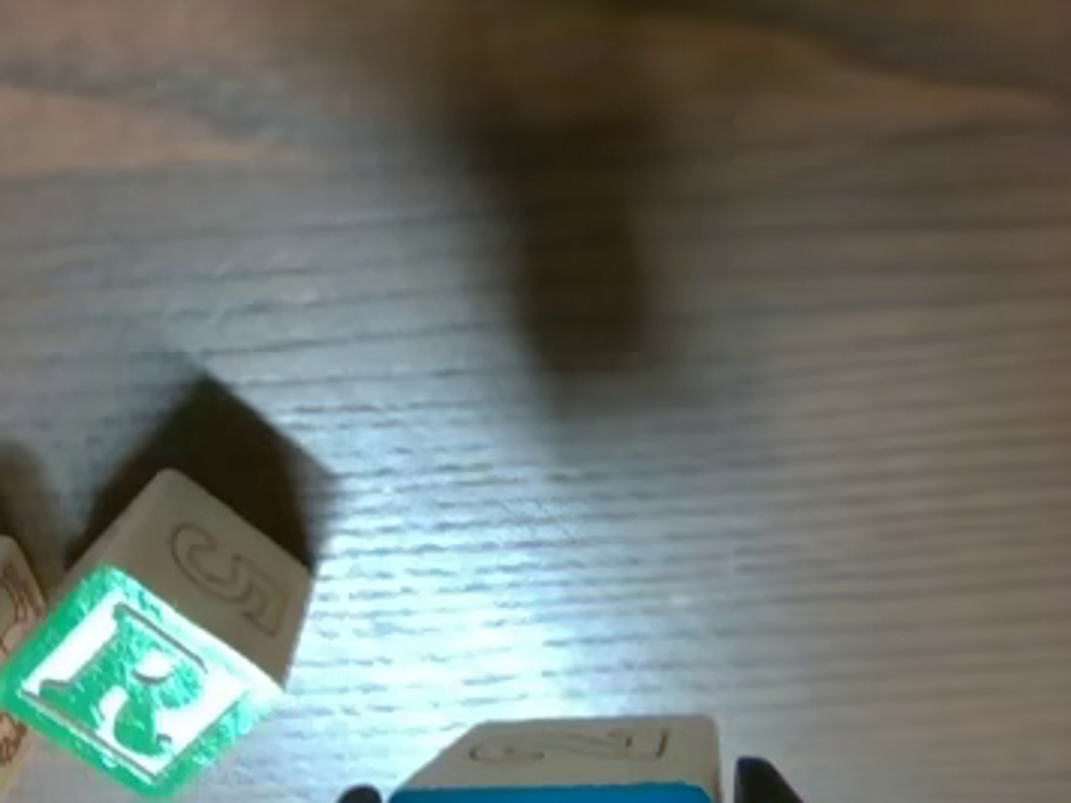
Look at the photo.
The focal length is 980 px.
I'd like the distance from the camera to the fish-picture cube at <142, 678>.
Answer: approximately 13.2cm
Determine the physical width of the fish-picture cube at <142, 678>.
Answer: approximately 3.1cm
